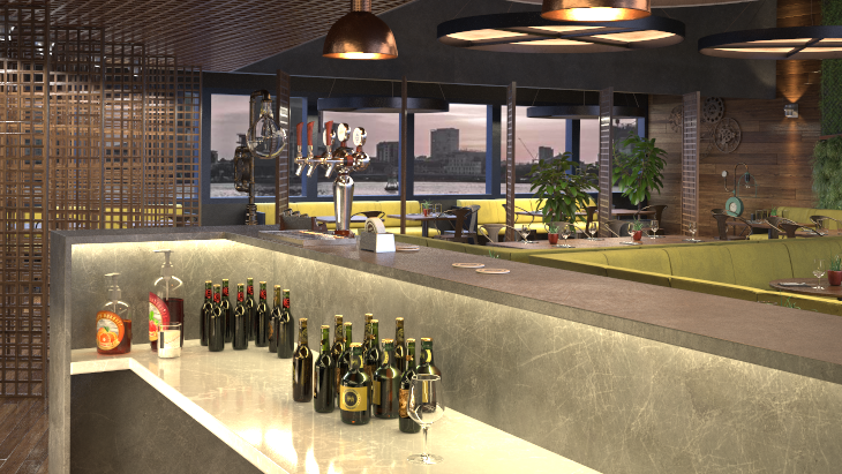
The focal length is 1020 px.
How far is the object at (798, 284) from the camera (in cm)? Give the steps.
Edge pixels: (777, 285), (813, 285)
True span ≈ 26.4 cm
Span in pixels = 813 − 777 = 36 px
Distance from the camera = focal length × true span / span in pixels = 1020 × 26.4 / 36 = 748.0 cm
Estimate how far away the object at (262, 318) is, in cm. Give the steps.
Edge pixels: (264, 280), (261, 347)
True span ≈ 26.2 cm
Span in pixels = √((264 − 261)² + (347 − 280)²) = 67 px
Distance from the camera = focal length × true span / span in pixels = 1020 × 26.2 / 67 = 398.9 cm
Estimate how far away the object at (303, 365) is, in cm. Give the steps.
Edge pixels: (303, 318), (303, 402)
True span ≈ 26.1 cm
Span in pixels = 402 − 318 = 84 px
Distance from the camera = focal length × true span / span in pixels = 1020 × 26.1 / 84 = 316.9 cm
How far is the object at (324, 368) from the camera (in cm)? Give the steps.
Edge pixels: (324, 324), (323, 412)
True span ≈ 26.2 cm
Span in pixels = √((324 − 323)² + (412 − 324)²) = 88 px
Distance from the camera = focal length × true span / span in pixels = 1020 × 26.2 / 88 = 303.7 cm
